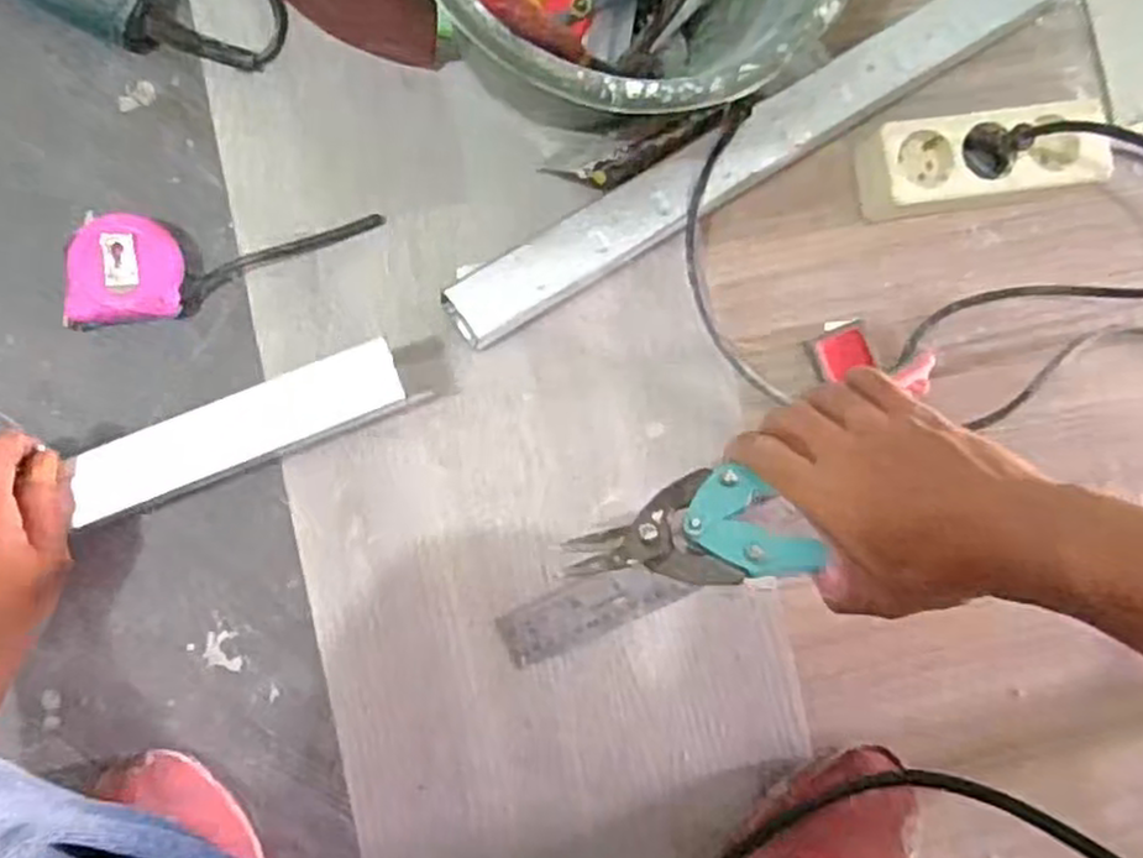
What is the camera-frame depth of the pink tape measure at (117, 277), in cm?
56.3
